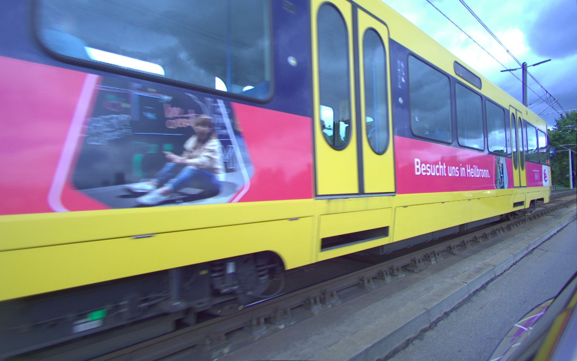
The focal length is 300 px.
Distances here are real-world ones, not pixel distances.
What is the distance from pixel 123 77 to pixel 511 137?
853 cm

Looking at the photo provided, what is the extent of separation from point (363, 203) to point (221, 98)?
186 centimetres

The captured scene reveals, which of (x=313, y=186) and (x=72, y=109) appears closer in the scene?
(x=72, y=109)

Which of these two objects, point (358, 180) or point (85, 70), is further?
point (358, 180)

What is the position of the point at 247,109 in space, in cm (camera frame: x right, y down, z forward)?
(-28, -50, 230)

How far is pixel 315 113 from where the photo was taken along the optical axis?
2699 millimetres

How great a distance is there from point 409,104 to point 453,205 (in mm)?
1974

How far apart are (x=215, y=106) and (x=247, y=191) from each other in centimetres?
64

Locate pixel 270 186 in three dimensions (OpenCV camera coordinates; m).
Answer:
(-0.11, 0.07, 2.42)

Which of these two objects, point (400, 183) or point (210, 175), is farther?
point (400, 183)

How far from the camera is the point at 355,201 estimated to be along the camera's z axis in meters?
3.10

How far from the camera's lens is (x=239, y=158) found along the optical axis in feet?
7.31

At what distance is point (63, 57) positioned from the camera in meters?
1.55

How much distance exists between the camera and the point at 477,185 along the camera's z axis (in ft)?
18.3

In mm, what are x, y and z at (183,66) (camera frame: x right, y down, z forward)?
(-612, -645, 1801)

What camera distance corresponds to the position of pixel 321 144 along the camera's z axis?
2792 mm

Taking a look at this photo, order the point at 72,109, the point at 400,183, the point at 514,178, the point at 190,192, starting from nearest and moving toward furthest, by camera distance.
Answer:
the point at 72,109 < the point at 190,192 < the point at 400,183 < the point at 514,178

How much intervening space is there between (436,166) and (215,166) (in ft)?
11.6

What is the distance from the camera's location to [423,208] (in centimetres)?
414

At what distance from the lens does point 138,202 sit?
1.71m

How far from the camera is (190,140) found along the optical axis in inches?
77.6

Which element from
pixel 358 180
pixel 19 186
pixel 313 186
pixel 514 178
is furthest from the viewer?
pixel 514 178

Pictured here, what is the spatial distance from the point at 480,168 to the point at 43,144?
253 inches
